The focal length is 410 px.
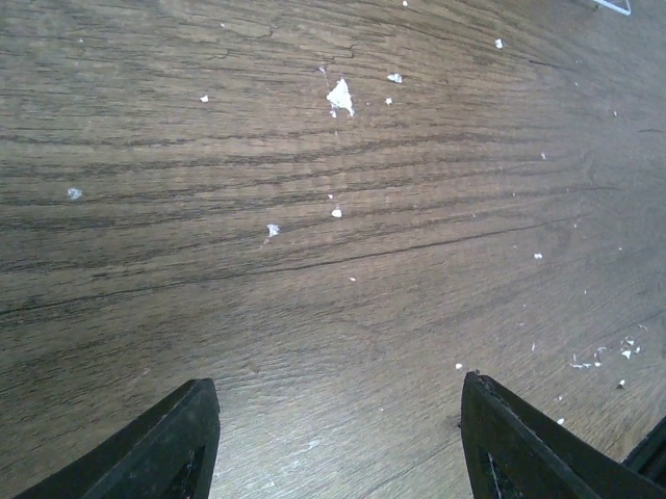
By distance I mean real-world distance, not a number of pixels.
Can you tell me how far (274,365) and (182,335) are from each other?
3.6 cm

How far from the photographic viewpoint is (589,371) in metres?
0.28

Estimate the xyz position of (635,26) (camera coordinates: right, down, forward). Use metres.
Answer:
(0.335, -0.255, 0.454)

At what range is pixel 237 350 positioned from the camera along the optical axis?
0.488 feet

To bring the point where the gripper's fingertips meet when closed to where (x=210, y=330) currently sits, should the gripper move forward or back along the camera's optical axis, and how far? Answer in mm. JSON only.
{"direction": "forward", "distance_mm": 49}

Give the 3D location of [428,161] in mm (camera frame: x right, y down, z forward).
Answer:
(50, -50, 223)

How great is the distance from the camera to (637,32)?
454 mm

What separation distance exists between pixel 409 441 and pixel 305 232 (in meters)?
0.11

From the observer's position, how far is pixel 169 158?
14.6cm

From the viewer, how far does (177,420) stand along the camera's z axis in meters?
0.07

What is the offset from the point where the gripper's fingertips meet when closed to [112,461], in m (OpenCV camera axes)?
(-0.033, -0.005, -0.038)

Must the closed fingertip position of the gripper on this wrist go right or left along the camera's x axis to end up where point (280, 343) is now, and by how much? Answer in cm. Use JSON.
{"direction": "left", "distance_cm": 2.3}

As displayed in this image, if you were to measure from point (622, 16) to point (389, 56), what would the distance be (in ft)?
1.25

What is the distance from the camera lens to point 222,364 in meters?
0.14

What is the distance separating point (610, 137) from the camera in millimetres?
365

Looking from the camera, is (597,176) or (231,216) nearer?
(231,216)

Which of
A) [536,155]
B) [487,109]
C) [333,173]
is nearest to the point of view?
[333,173]

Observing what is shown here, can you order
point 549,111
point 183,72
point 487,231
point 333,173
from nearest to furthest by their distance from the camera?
1. point 183,72
2. point 333,173
3. point 487,231
4. point 549,111

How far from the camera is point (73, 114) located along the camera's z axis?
5.16 inches

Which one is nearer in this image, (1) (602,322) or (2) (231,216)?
(2) (231,216)

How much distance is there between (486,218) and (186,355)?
18.4 cm

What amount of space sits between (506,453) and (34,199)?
141 millimetres

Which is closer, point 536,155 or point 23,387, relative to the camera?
point 23,387

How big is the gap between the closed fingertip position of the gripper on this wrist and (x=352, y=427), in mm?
84

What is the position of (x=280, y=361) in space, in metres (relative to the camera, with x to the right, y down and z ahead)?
(-0.022, 0.042, 0.157)

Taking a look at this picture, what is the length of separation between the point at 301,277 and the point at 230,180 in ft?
0.16

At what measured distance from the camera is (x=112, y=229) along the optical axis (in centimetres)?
13.2
